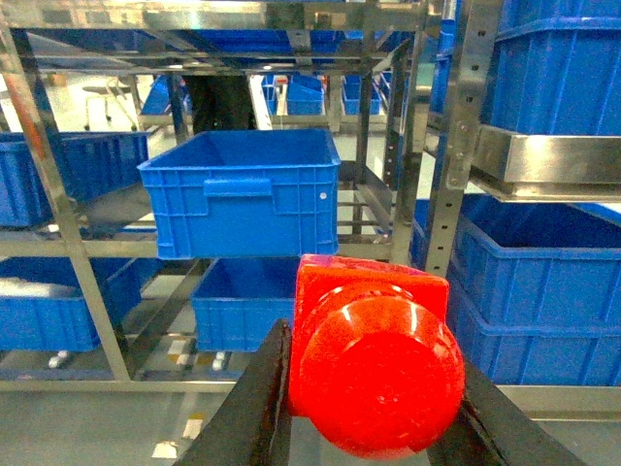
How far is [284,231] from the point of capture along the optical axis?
2.159ft

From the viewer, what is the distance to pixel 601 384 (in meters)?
0.874

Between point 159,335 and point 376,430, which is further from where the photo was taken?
point 159,335

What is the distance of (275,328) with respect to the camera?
0.274ft

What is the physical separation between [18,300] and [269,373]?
4.041ft

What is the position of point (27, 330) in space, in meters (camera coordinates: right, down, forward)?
(-0.786, 0.238, 1.061)

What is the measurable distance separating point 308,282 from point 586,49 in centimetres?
65.5

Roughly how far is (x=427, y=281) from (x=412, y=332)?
16mm

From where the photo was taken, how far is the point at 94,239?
798 mm

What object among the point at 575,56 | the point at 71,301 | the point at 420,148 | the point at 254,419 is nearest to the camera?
the point at 254,419

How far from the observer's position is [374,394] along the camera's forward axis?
2.55 inches

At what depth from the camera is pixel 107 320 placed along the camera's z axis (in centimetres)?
89.2

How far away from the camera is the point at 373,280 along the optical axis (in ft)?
0.256

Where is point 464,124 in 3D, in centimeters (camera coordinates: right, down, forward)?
(26.7, -21.4, 70.0)

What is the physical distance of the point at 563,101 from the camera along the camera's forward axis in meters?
0.570

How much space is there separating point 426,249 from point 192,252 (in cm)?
48.0

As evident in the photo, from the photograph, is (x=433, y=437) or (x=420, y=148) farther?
(x=420, y=148)

